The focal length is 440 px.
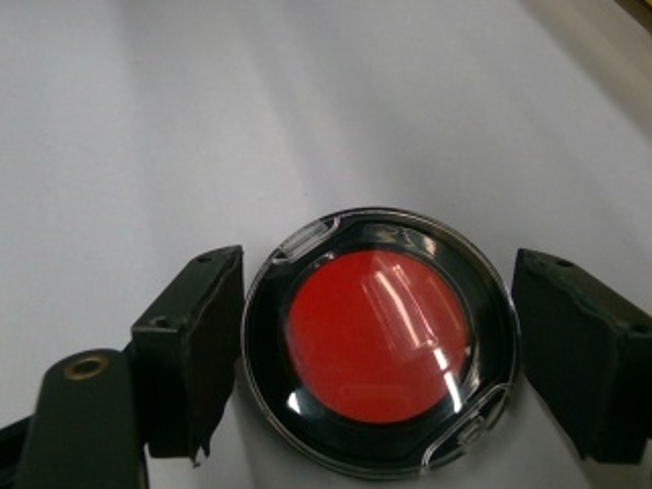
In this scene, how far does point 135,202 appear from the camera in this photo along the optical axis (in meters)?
0.126

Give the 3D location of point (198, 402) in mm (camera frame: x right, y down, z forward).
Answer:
(-20, 25, 69)

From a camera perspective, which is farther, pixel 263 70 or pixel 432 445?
pixel 263 70

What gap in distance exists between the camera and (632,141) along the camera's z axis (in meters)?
0.132

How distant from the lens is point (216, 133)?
0.453 ft

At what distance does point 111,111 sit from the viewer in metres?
0.144

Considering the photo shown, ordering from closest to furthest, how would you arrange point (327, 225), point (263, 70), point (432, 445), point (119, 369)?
point (119, 369), point (432, 445), point (327, 225), point (263, 70)

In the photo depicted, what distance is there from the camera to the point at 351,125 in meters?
0.138

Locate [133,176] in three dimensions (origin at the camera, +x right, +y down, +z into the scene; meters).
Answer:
(-0.057, -0.020, 0.131)

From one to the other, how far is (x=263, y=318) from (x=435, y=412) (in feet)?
0.134

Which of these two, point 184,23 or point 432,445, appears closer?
point 432,445

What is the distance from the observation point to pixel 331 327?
0.100 m

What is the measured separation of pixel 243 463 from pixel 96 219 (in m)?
0.077

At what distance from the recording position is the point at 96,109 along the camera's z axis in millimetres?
144

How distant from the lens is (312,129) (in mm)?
138

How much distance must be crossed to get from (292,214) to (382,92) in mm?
54

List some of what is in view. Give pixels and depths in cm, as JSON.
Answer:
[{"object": "disc", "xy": [382, 337], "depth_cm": 9.9}]

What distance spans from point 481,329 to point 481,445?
0.092ft
